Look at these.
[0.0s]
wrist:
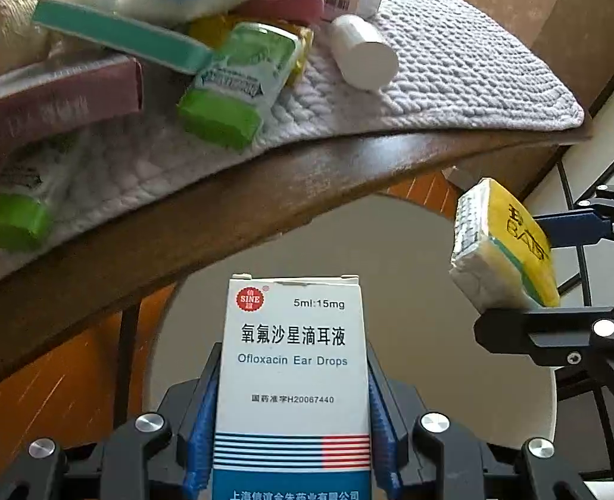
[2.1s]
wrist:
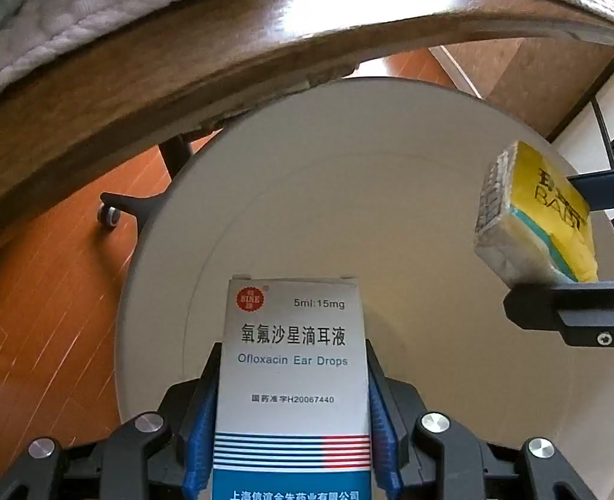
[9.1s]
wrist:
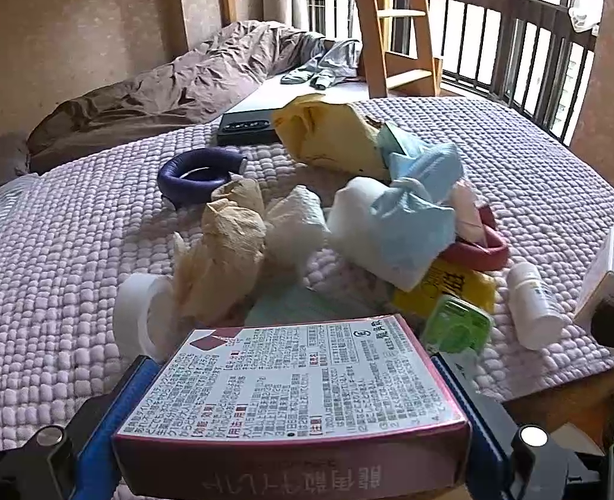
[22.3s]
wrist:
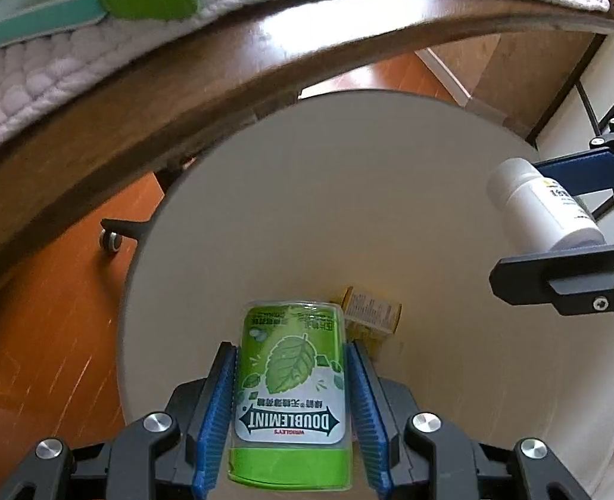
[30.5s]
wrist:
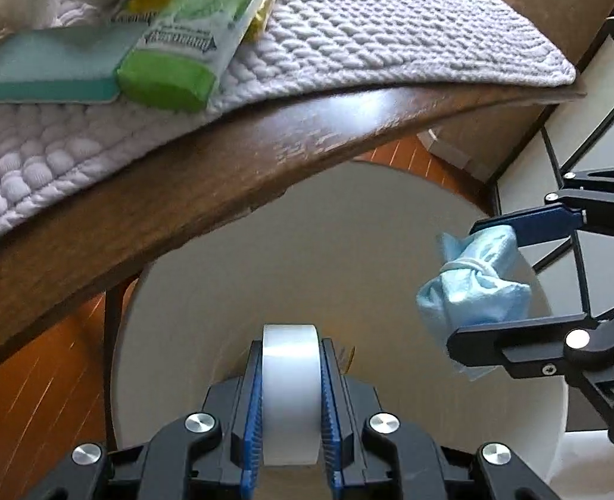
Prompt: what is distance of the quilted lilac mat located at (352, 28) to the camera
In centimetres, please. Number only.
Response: 16.8

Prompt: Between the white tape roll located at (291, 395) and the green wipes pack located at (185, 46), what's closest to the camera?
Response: white tape roll

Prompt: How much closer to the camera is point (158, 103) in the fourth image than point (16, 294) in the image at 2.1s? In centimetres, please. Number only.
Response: 69.5

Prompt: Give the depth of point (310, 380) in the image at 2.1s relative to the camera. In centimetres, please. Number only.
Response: 9.8

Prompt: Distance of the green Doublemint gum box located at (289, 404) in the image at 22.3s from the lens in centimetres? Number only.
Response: 10.2

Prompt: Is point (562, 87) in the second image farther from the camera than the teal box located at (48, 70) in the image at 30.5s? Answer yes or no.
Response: yes

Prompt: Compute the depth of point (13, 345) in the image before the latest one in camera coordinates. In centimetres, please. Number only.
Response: 77.6

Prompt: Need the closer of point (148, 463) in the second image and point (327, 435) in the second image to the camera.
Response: point (148, 463) in the second image

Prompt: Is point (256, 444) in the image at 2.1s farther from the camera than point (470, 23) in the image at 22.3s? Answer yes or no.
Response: no

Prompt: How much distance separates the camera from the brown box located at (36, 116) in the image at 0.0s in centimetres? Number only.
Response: 9.1

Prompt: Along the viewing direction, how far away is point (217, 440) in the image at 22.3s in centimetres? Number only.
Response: 8.2

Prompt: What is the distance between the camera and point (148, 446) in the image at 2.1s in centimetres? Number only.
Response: 6.7

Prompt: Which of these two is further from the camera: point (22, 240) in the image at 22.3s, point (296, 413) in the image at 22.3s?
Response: point (296, 413) in the image at 22.3s

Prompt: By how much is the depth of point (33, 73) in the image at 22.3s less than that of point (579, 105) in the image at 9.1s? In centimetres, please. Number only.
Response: 120.9

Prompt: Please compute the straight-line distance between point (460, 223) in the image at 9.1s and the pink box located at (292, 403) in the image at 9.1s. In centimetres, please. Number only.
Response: 17.4

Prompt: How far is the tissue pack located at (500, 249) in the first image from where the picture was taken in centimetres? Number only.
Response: 13.7

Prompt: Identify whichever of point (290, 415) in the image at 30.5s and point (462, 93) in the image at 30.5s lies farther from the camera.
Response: point (462, 93) in the image at 30.5s

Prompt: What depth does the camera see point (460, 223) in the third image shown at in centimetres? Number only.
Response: 21.6

